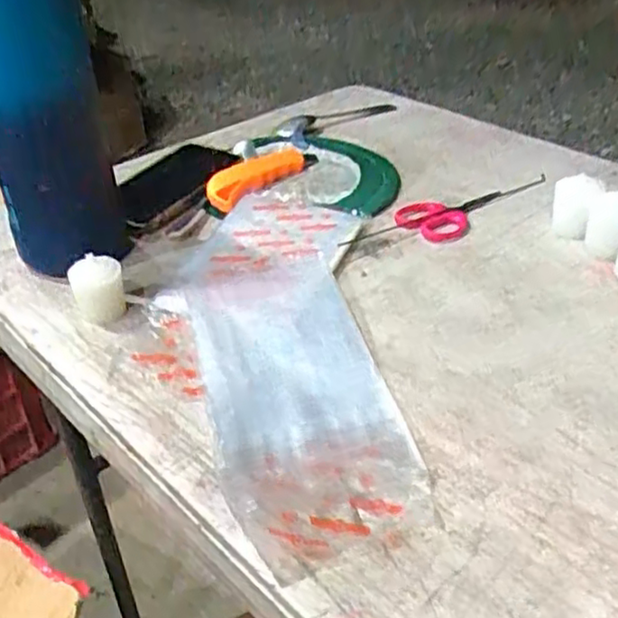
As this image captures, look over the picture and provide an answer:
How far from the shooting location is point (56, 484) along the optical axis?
1.247 m

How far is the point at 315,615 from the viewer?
327 millimetres

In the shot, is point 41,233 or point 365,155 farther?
point 41,233

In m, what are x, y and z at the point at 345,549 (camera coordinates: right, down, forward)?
(0.019, 0.127, 0.352)

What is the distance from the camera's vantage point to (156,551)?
1.131 metres

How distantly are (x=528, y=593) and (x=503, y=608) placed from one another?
0.016 metres

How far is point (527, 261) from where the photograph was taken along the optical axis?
57.4cm

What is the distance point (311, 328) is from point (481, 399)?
12.6 cm

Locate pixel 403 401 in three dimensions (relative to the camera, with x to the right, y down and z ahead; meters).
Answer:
(0.061, 0.060, 0.442)

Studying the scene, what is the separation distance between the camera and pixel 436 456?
0.405m

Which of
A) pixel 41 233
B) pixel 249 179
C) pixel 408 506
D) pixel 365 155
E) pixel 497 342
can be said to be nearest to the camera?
pixel 408 506

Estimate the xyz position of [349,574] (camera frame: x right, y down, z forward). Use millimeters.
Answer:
(21, 136, 342)

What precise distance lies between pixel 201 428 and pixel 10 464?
1.084 metres

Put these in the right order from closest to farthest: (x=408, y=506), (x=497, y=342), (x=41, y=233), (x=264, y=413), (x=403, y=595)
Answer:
1. (x=403, y=595)
2. (x=408, y=506)
3. (x=264, y=413)
4. (x=497, y=342)
5. (x=41, y=233)

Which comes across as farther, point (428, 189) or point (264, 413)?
point (428, 189)

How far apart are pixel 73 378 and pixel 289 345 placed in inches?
5.93

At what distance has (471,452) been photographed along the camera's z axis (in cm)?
40.8

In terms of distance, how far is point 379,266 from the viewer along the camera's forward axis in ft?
1.891

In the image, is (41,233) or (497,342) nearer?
(497,342)

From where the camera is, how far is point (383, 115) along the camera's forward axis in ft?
2.737

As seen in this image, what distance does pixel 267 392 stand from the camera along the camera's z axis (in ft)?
1.450

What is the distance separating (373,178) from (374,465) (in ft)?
1.247

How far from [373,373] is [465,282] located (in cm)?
13.9
